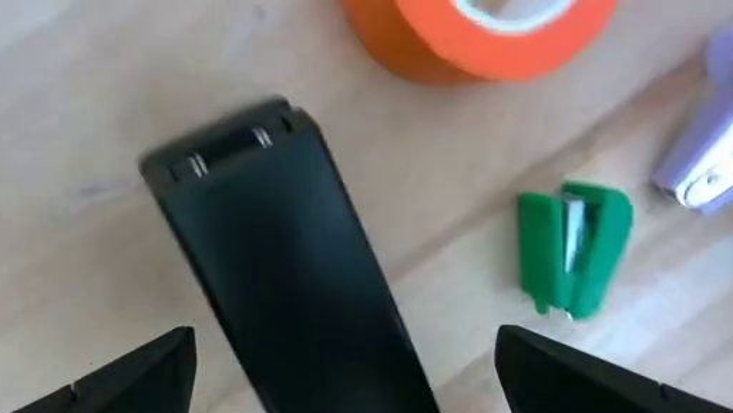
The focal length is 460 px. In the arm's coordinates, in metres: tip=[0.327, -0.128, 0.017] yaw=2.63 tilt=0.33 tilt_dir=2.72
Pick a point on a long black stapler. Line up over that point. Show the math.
Long black stapler: at (298, 314)
Where the gripper would land: (344, 341)
Gap right in the image ~ -0.014 m
Gap up in the image ~ 0.012 m
Image right, in the arm's axes = (cos(yaw), sin(yaw)) = (cos(2.63), sin(2.63)) = (-0.872, 0.490)
Image up, in the arm's axes = (-sin(yaw), cos(yaw)) = (-0.490, -0.872)
Move = gap right * image right + gap up * image up = -0.014 * (-0.872, 0.490) + 0.012 * (-0.490, -0.872) = (0.006, -0.017) m
Goal = tip + move = (0.327, -0.128) + (0.006, -0.017) = (0.333, -0.145) m
Length of the move = sqrt(0.006**2 + (-0.017)**2) = 0.018 m
Lined up to begin with (within 0.02 m)? 0.018 < 0.02, so yes
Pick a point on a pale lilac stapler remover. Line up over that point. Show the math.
Pale lilac stapler remover: at (709, 121)
Where the gripper would land: (344, 341)
Gap right in the image ~ 0.114 m
Gap up in the image ~ 0.049 m
Image right, in the arm's axes = (cos(yaw), sin(yaw)) = (cos(2.63), sin(2.63)) = (-0.872, 0.490)
Image up, in the arm's axes = (-sin(yaw), cos(yaw)) = (-0.490, -0.872)
Move = gap right * image right + gap up * image up = 0.114 * (-0.872, 0.490) + 0.049 * (-0.490, -0.872) = (-0.123, 0.013) m
Goal = tip + move = (0.327, -0.128) + (-0.123, 0.013) = (0.204, -0.115) m
Length of the move = sqrt((-0.123)**2 + 0.013**2) = 0.124 m
Lined up to begin with (within 0.02 m)? 0.124 >= 0.02, so no
